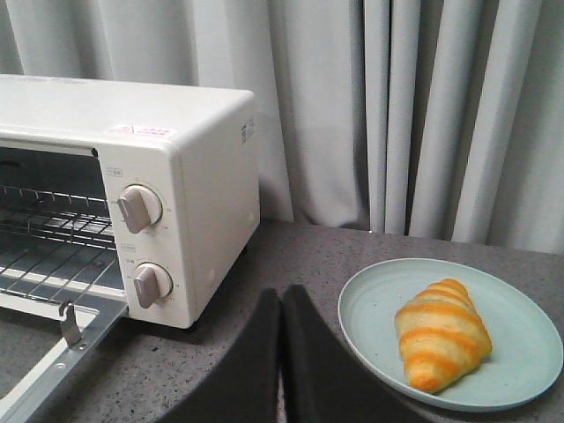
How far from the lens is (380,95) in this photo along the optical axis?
54.0 centimetres

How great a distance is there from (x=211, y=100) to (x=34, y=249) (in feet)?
0.868

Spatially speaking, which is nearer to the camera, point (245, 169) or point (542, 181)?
point (245, 169)

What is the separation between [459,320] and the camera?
1.232 feet

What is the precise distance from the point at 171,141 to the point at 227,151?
0.098 m

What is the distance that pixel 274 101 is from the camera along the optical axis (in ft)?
1.918

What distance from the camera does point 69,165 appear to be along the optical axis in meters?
0.565

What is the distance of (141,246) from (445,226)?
441 millimetres

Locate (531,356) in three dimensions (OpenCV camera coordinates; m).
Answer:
(0.223, 0.139, 0.394)

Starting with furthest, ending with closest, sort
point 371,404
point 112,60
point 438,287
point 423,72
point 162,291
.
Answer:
point 112,60 → point 423,72 → point 438,287 → point 162,291 → point 371,404

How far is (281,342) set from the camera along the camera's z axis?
0.288ft

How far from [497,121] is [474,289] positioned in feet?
0.666

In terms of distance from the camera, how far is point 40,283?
0.439 m

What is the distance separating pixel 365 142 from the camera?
0.600 metres

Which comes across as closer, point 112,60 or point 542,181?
point 542,181

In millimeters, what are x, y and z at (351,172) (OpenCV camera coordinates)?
(94, -43, 616)

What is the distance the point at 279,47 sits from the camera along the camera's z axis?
57.9cm

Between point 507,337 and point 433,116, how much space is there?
27.1 centimetres

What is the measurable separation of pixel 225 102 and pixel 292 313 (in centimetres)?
37.3

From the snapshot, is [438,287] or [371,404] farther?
[438,287]

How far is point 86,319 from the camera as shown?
0.396m

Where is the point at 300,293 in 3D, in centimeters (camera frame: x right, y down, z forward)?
(0.4, 2.2, 10.6)

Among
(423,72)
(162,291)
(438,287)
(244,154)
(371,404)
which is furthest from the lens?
(423,72)
